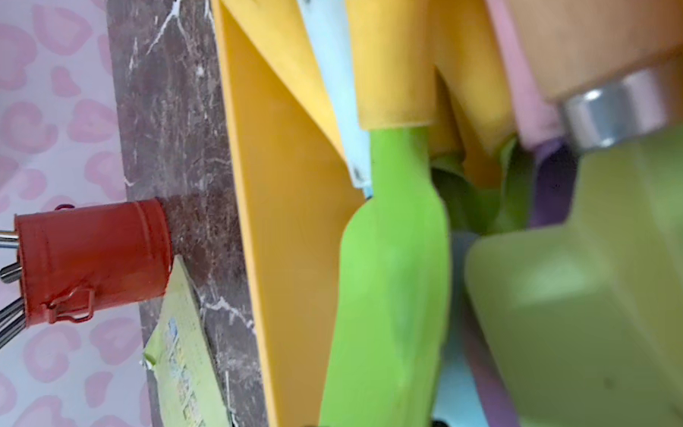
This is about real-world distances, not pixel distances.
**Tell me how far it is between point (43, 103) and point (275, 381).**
about 0.588 m

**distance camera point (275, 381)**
about 0.169 m

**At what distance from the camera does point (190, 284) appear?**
about 0.445 m

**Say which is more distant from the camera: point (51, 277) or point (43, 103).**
point (43, 103)

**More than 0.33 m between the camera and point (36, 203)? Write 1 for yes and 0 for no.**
1

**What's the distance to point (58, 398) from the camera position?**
about 0.625 m

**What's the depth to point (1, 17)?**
about 0.596 m

